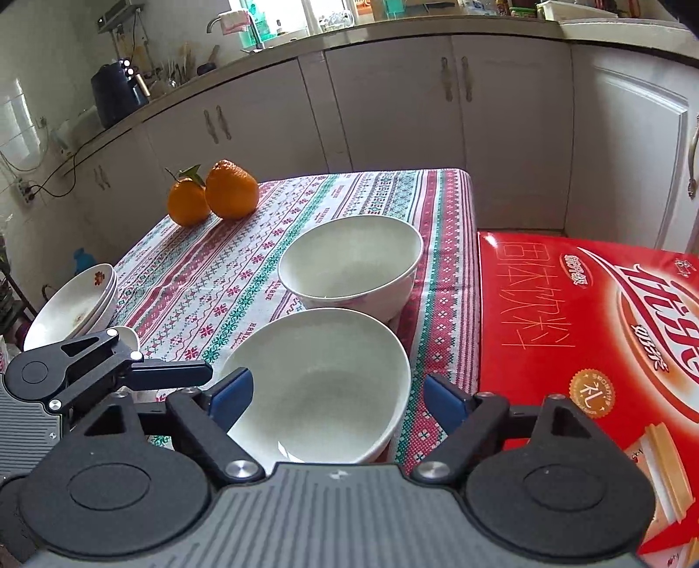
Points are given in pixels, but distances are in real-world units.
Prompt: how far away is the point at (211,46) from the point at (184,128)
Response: Measured in 3D, the distance from the point at (184,128) to the point at (211,46) is 62.2 cm.

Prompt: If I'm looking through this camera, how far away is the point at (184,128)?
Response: The depth at the point at (184,128) is 105.3 cm.

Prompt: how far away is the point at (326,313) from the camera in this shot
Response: The range from the camera to the point at (326,313) is 18.9 cm.

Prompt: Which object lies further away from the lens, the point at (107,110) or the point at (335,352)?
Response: Measured from the camera, the farther of the point at (107,110) and the point at (335,352) is the point at (107,110).

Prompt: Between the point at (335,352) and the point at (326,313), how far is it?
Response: The point at (326,313) and the point at (335,352) are 2.4 cm apart.

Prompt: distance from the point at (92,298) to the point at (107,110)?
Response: Between the point at (92,298) and the point at (107,110), the distance is 128.8 cm.

